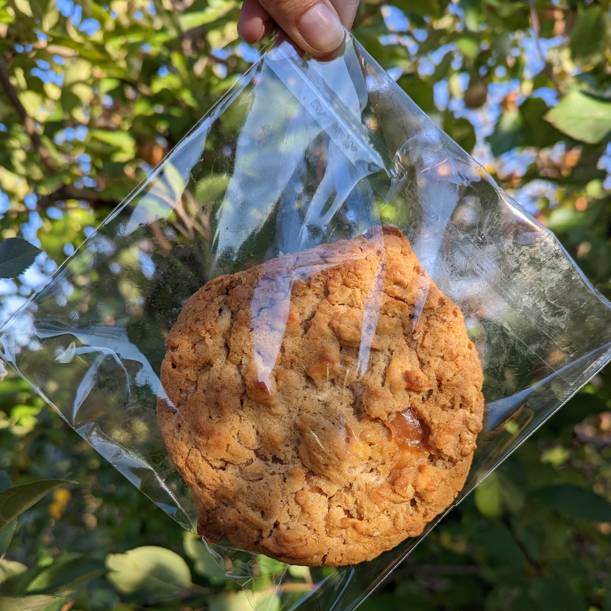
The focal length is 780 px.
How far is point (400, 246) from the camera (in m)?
0.235
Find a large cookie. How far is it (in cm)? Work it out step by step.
Location: (321, 401)
Edge pixels: (214, 540), (424, 271)
Apparent size = √((424 − 214)² + (540 − 271)²) = 341 px
Real size ≈ 10.0 cm
Distance = focal length × real size / apparent size = 780 × 10.0 / 341 = 22.9 cm
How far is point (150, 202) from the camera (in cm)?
25.7
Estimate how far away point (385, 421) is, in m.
0.226
